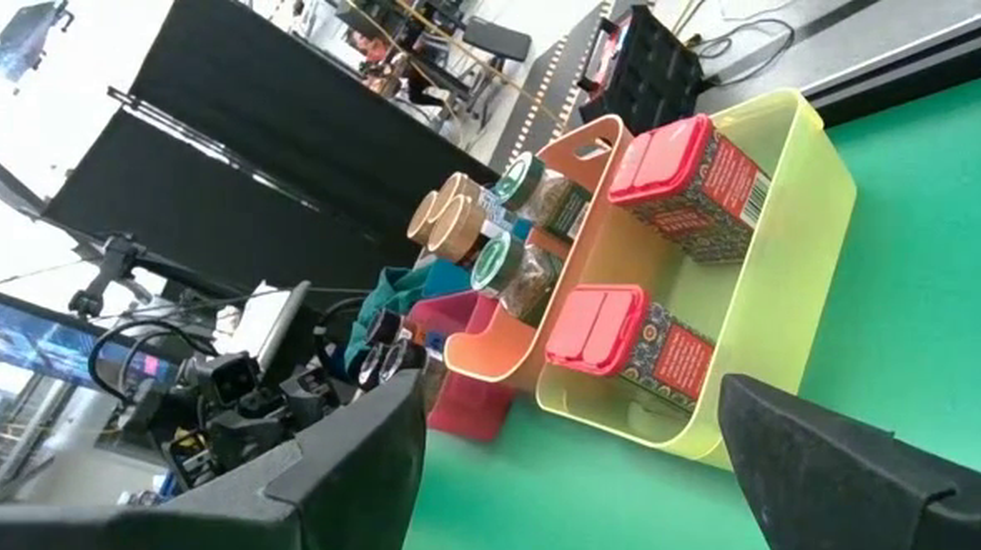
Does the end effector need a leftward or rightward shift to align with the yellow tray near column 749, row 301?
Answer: With the gripper as reference, the yellow tray near column 749, row 301 sits to the right.
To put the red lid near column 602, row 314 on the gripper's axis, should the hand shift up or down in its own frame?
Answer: In the gripper frame, the vertical direction toward the red lid near column 602, row 314 is down.
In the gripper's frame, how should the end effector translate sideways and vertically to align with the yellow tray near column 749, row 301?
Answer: To center the yellow tray near column 749, row 301 on the tool axis, the gripper moves 8.4 centimeters to the right and 2.5 centimeters down.
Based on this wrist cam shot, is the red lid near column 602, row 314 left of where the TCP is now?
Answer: no
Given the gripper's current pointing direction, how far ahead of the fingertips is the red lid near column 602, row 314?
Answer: The axial distance from the jaws to the red lid near column 602, row 314 is 15.9 centimeters.
